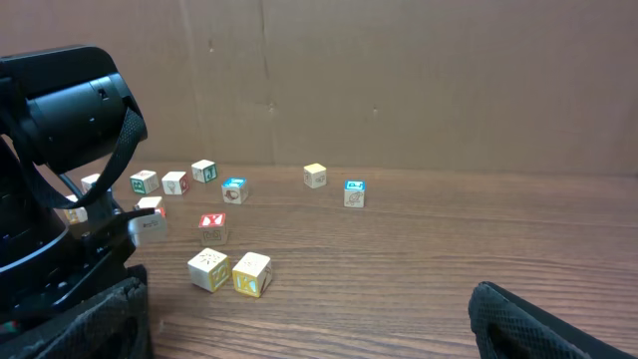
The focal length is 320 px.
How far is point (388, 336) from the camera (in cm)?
28.9
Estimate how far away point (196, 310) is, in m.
0.320
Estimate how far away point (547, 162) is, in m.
0.585
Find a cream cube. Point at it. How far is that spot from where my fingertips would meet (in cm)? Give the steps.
Where the fingertips would meet: pixel (315, 296), depth ≈ 9.5 cm
Cream cube: pixel (209, 264), depth ≈ 33.5 cm
Forward = object depth - fingertip depth = 33.5 - 9.5 = 24.0 cm
Right of the fingertips ≈ -11.0 cm
Down from the fingertips ≈ 5.5 cm
Straight-line distance = sqrt(forward^2 + right^2 + down^2) = sqrt(24.0^2 + (-11.0)^2 + 5.5^2) = 27.0 cm
